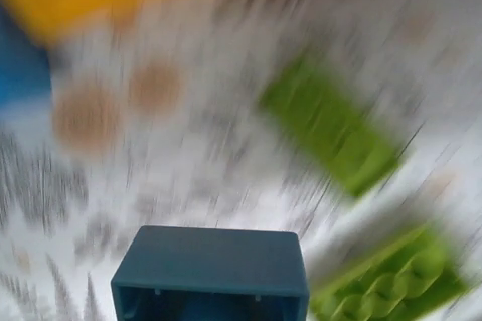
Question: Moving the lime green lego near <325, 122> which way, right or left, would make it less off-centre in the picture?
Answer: Left.

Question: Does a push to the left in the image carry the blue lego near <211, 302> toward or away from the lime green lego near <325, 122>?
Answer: Away from.

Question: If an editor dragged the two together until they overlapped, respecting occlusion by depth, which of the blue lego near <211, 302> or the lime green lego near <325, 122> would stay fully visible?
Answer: The blue lego.

